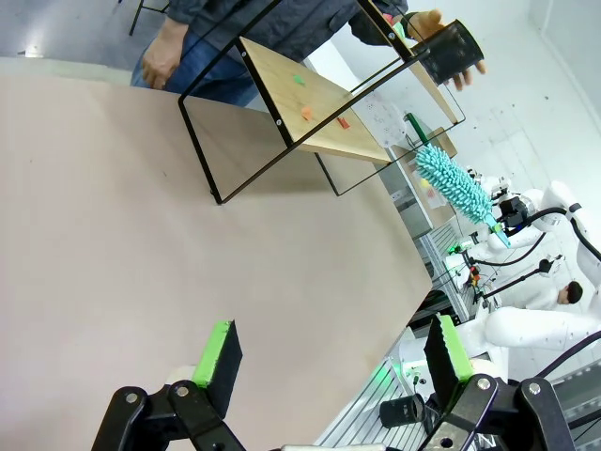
1. what depth is the shelf at [315, 99] at
22.1 inches, roughly.
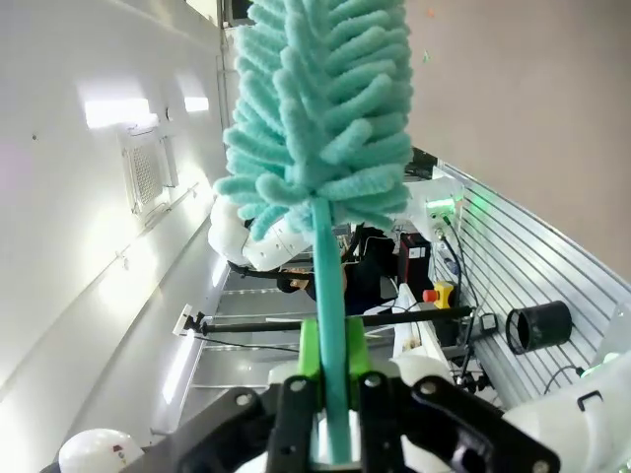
2. what depth is the duster handle at [327, 286] at
5.2 inches, roughly.
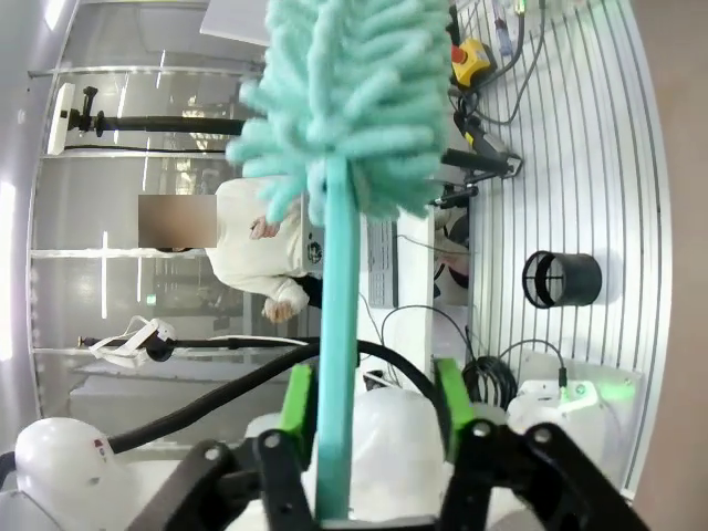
3. what depth is the duster handle at [337, 366] at
4.7 inches, roughly.
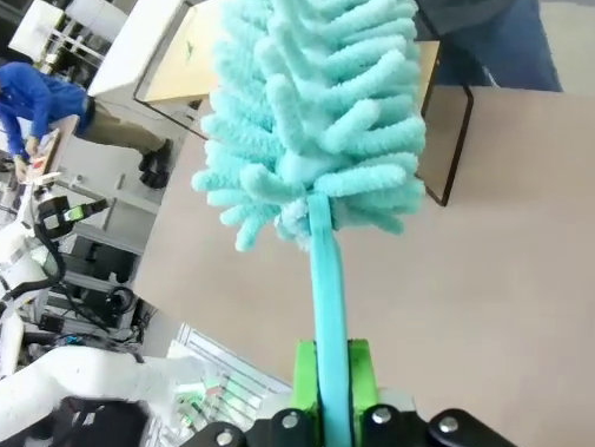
4. what depth is point [520, 307] at
21.1 inches, roughly.
